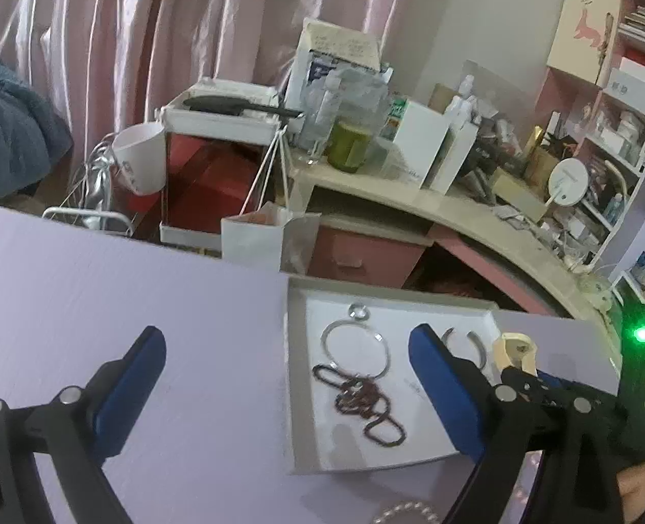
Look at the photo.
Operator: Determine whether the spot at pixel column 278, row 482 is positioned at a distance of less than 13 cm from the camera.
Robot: No.
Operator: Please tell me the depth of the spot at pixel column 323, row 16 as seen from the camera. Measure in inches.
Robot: 27.3 in.
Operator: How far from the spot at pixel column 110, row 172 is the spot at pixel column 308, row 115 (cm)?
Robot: 45.8 cm.
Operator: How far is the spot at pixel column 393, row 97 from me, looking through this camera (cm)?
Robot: 66.7 cm.
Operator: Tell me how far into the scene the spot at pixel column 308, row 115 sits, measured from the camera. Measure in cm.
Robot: 57.4 cm.
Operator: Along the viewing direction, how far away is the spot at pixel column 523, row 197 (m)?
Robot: 0.840 m.
